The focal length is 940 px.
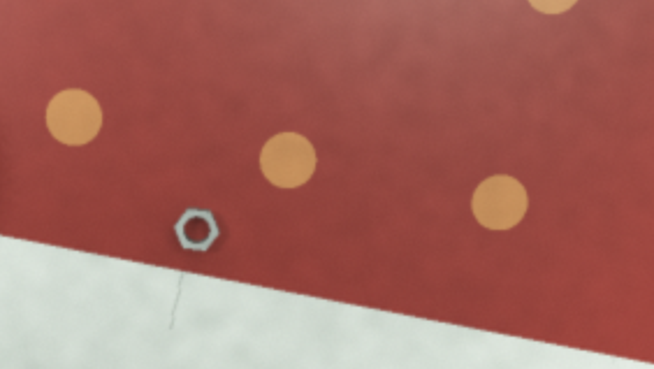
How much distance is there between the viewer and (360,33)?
23.3cm

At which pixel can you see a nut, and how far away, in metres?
(191,242), 0.229 metres

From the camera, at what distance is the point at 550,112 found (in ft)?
0.789

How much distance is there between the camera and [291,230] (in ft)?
0.777

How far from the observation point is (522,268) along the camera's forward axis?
0.801 ft
